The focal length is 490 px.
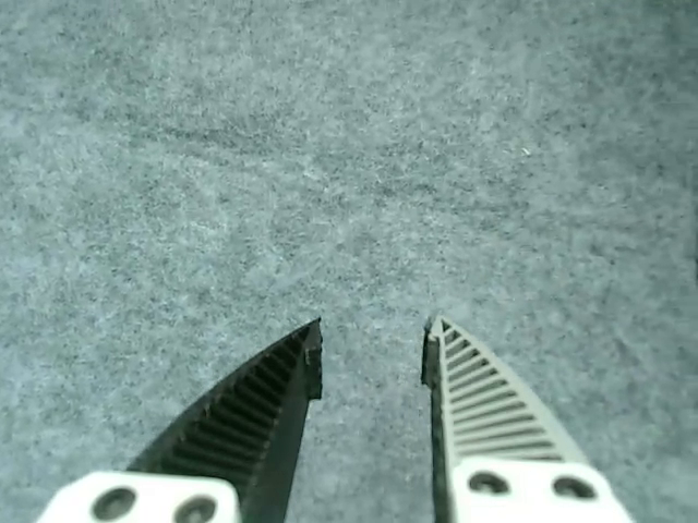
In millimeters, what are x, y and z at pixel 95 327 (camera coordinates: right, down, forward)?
(-75, 19, 146)

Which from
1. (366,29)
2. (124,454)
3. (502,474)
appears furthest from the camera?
(366,29)

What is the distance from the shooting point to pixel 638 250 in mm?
143

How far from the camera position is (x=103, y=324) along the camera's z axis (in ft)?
0.481

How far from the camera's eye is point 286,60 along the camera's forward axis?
15.7 cm

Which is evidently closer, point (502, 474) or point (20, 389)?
point (502, 474)

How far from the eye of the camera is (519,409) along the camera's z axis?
0.297ft

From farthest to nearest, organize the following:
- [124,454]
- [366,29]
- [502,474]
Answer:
[366,29]
[124,454]
[502,474]

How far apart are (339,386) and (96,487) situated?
76 mm

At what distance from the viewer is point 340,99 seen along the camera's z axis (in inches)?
6.05

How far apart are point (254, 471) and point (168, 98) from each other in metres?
0.123

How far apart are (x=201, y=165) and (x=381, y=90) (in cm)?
6.1

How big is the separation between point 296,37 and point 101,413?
12.8 centimetres

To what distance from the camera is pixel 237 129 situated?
15.5 centimetres

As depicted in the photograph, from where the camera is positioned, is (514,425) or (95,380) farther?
(95,380)

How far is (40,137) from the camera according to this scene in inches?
6.26

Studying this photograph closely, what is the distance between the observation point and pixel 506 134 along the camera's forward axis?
0.150 metres

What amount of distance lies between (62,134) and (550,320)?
0.161 meters

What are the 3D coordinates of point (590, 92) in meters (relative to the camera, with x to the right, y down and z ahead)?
(0.074, -0.052, 0.152)

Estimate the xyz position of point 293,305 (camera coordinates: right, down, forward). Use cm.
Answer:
(-1.6, 1.3, 14.4)

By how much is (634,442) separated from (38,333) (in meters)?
0.171

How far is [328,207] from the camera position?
14.9cm
